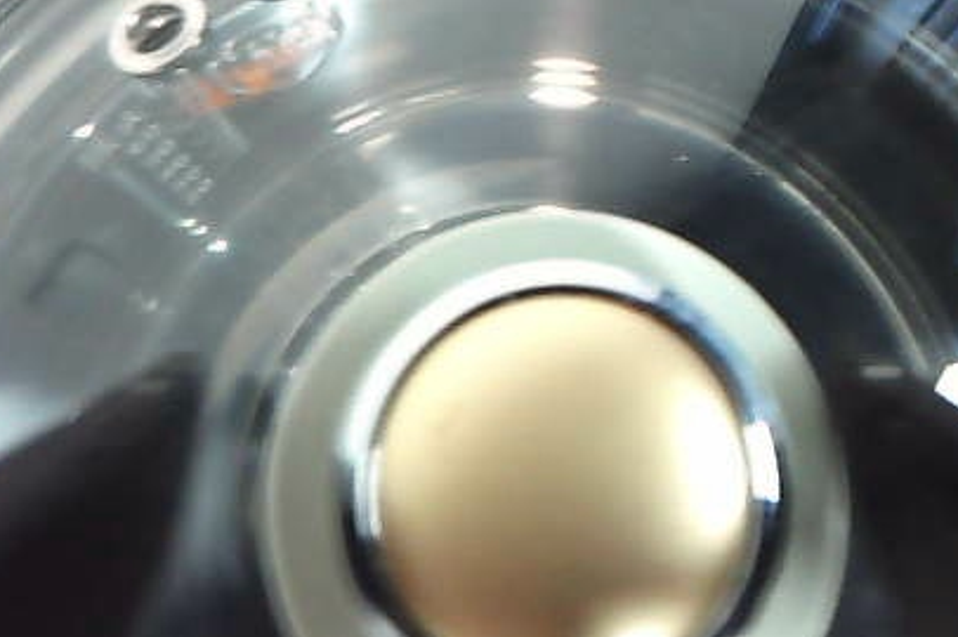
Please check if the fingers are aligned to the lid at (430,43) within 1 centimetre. no
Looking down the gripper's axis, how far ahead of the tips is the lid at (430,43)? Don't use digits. eight centimetres
